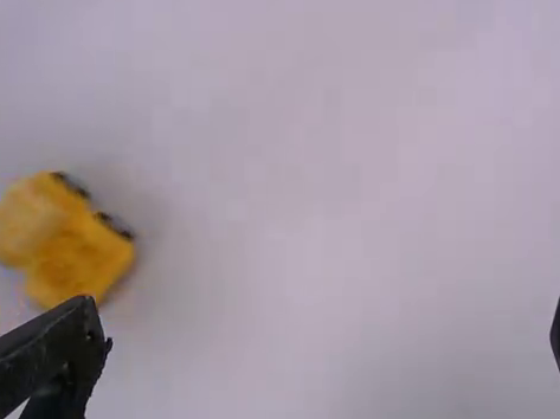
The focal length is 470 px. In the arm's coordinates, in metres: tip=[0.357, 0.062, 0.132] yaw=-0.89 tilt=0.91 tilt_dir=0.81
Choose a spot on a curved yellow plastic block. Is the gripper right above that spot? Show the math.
Curved yellow plastic block: pixel (37, 206)
Where the gripper would land: (381, 351)
Error right in the picture ≈ -0.198 m
Error up in the picture ≈ 0.079 m
Picture right, in the arm's axes = (cos(yaw), sin(yaw)) = (cos(-0.89), sin(-0.89)) = (0.629, -0.777)
Picture up, in the arm's axes = (-sin(yaw), cos(yaw)) = (0.777, 0.629)
Move = error right × picture right + error up × picture up = -0.198 × (0.629, -0.777) + 0.079 × (0.777, 0.629) = (-0.063, 0.204) m
Goal = tip + move = (0.357, 0.062) + (-0.063, 0.204) = (0.294, 0.266) m
Distance to move = √((-0.063)² + 0.204²) = 0.214 m
Lined up (within 0.02 m)? 0.214 ≥ 0.02, so no
